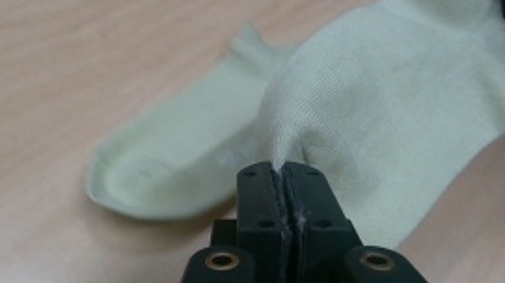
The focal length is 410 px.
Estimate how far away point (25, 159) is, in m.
0.215
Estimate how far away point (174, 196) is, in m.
0.216
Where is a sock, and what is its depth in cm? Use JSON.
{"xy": [403, 80], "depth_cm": 15.0}
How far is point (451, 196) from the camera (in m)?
0.245
